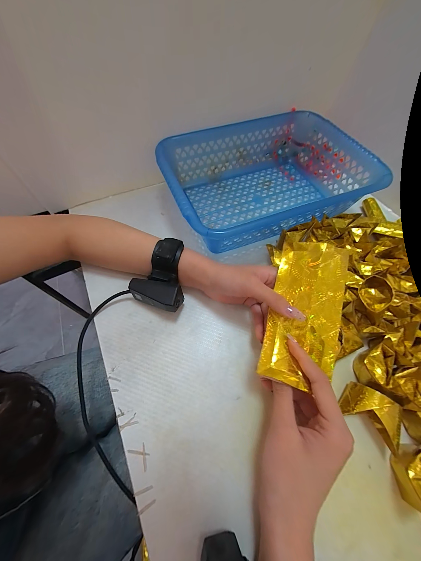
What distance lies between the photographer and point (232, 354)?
0.847 ft

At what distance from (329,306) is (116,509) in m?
0.37

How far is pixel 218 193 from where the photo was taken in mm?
398

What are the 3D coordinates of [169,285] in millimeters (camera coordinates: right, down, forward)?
(-53, 6, 259)

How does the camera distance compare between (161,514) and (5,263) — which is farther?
(5,263)

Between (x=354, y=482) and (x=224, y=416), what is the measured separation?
142mm

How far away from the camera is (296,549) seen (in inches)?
5.60

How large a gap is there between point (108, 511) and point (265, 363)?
0.29m

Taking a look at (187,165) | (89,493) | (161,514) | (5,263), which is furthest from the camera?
(187,165)

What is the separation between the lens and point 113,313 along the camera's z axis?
0.28 metres

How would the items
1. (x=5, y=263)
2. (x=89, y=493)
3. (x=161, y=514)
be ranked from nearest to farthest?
(x=161, y=514)
(x=5, y=263)
(x=89, y=493)

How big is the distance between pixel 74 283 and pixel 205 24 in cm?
127.1

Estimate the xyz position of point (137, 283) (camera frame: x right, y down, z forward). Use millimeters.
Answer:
(-96, 4, 266)

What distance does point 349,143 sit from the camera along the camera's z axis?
13.77 inches

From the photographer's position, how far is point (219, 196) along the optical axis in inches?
15.52

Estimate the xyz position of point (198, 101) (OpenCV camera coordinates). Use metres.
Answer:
(-0.015, -0.227, 0.254)

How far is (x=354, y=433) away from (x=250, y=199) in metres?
0.38

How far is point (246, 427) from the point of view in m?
0.22

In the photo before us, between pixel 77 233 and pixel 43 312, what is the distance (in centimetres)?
106.2

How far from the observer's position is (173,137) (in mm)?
344

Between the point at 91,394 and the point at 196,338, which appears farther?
the point at 91,394

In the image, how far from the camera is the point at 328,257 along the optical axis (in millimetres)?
213

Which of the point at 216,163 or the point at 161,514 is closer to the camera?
the point at 161,514
